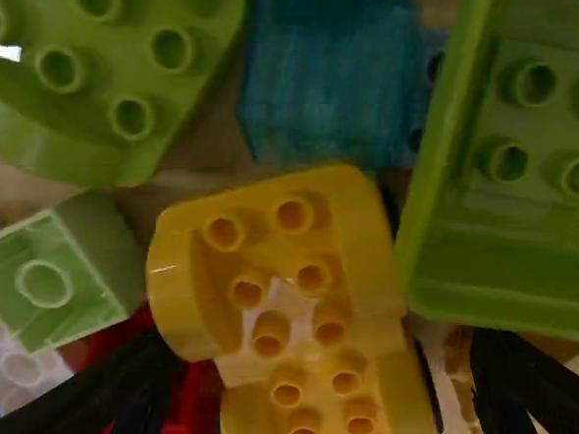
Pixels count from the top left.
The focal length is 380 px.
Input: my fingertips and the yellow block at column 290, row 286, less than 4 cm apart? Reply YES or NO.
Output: YES
